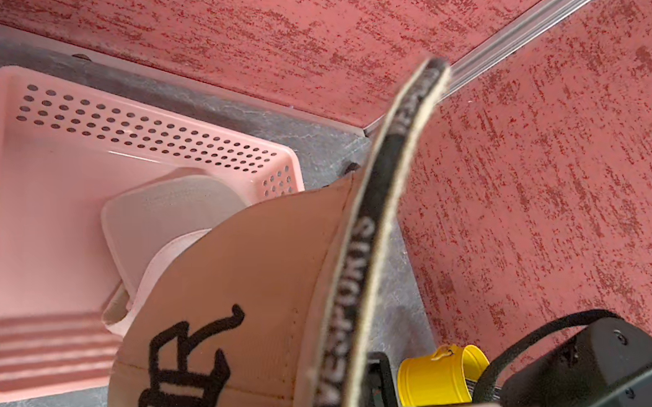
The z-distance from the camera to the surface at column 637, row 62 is 65.8 cm.
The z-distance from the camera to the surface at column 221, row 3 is 52.0 cm.
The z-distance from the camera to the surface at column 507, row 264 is 76.1 cm.
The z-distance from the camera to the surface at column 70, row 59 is 47.5 cm.
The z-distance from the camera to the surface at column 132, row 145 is 46.4 cm.
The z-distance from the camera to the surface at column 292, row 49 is 63.9 cm.
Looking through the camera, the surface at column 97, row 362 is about 37.5 cm away.
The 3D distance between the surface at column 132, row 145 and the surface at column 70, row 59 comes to 12.7 cm.
